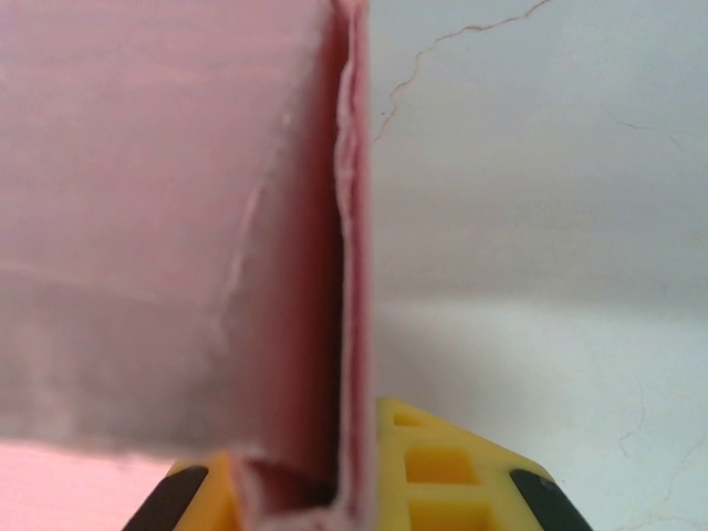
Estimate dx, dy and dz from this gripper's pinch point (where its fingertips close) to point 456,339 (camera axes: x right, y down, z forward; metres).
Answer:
(0.042, -0.003, 0.086)

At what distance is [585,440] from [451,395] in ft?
0.169

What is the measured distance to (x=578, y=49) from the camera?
0.183m

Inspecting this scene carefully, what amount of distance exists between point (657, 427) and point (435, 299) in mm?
93

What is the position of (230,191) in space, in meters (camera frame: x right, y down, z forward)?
(-0.055, -0.034, 0.198)

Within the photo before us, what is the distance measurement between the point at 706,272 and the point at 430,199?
0.107m

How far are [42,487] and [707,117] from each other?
31.1 centimetres

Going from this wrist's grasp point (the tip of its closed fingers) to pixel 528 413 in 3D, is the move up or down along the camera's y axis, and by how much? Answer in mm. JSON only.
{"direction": "down", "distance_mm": 24}

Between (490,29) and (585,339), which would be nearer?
(585,339)

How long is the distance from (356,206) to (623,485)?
0.495ft

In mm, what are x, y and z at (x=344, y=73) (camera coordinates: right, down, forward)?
(-4, -95, 215)

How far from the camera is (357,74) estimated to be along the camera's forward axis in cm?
21.2

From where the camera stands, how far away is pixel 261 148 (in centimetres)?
20.5

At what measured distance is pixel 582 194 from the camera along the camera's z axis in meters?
0.176

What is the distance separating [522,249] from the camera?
7.02 inches

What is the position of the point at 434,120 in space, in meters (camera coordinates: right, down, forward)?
(0.037, -0.065, 0.195)

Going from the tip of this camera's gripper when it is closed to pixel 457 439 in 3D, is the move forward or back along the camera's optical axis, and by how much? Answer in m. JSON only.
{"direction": "back", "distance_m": 0.022}

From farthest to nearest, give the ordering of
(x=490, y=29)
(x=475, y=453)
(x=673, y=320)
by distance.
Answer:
1. (x=490, y=29)
2. (x=673, y=320)
3. (x=475, y=453)

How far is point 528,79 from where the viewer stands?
18.7 cm

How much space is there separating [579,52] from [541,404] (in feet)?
0.483

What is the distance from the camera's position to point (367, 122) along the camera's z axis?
204mm

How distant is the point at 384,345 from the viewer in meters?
0.186

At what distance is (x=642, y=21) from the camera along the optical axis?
0.179m

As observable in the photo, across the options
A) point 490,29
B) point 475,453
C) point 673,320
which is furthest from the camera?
point 490,29

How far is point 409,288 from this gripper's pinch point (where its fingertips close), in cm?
9.9

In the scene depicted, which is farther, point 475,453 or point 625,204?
point 625,204

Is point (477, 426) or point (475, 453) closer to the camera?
point (475, 453)
